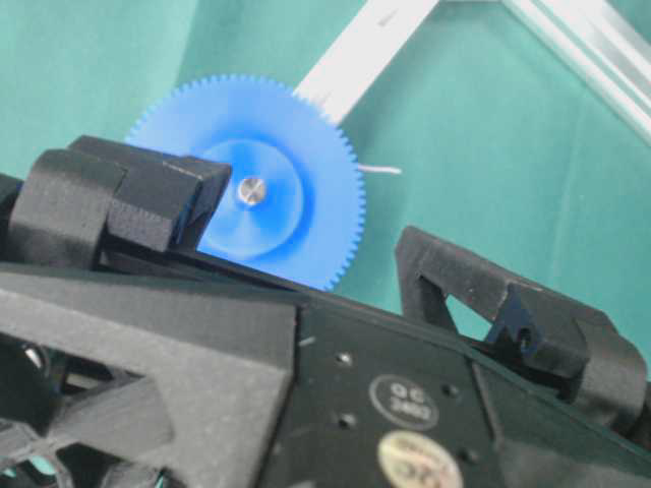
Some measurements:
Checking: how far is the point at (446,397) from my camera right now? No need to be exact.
That's 9 cm.
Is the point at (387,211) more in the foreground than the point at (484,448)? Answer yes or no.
no
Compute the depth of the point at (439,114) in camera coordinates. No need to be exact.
Estimated at 36 cm.
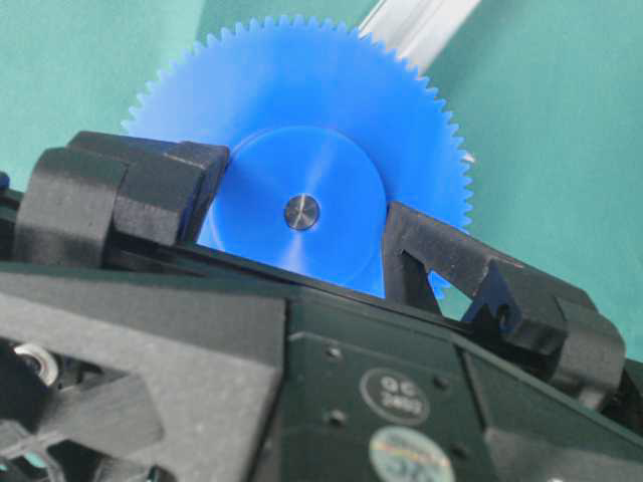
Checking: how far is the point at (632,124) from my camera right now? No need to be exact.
That's 28 cm.
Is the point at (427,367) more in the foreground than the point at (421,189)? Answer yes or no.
yes
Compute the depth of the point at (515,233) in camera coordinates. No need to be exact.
Estimated at 28 cm.
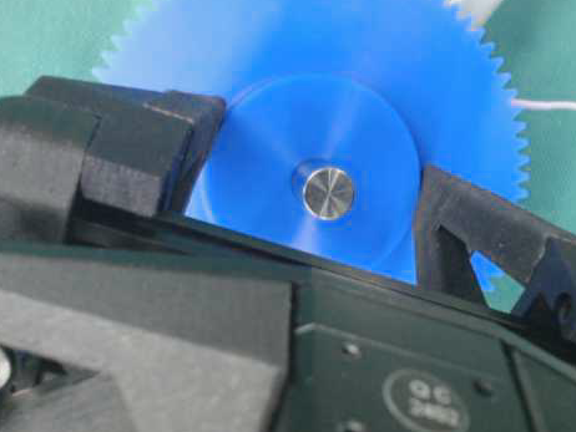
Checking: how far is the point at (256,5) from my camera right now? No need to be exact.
That's 17 cm.
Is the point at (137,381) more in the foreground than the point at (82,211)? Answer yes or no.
yes
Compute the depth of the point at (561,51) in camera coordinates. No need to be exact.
Estimated at 24 cm.
